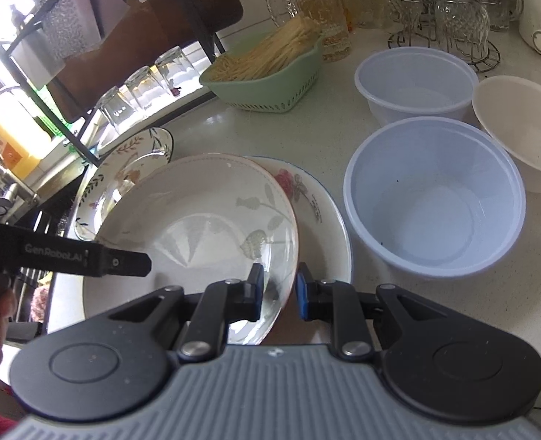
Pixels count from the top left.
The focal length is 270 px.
The distance between the lens and point x=169, y=26 is 0.334 meters.
Measured in 3D, the distance from point x=329, y=249 to point x=169, y=26 is 0.417 meters.
Between point x=191, y=41 and point x=329, y=249, the one that lies farther from the camera is point x=191, y=41.
